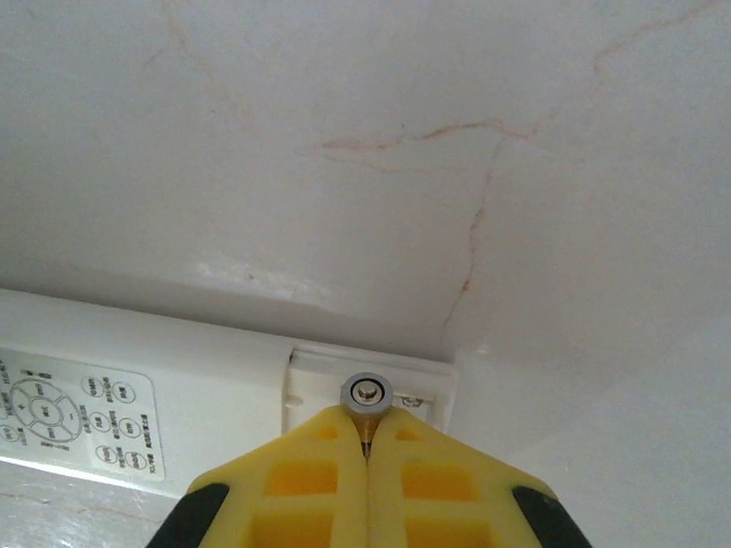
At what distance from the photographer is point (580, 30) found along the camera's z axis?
0.079 meters

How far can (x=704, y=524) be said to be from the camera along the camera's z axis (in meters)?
0.115

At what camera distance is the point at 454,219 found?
0.314 feet

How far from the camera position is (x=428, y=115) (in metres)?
0.089

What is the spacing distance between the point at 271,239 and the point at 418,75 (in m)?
0.048

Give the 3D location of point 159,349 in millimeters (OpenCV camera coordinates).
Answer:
(-47, 18, 104)

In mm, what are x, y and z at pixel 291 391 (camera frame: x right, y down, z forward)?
(-16, 27, 103)

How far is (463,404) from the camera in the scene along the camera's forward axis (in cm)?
11.3

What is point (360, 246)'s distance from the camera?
102mm

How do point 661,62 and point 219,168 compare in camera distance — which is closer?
point 661,62

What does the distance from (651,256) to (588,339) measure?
22mm

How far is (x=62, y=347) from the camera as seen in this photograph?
4.18 inches

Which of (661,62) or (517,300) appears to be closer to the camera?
(661,62)

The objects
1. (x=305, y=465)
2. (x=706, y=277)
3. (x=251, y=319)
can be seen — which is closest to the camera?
(x=305, y=465)

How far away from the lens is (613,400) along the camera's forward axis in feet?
0.348

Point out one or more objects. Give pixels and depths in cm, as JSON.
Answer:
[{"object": "battery", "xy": [368, 392], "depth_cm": 8.8}]

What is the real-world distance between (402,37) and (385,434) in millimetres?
73

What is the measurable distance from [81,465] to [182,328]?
0.051m
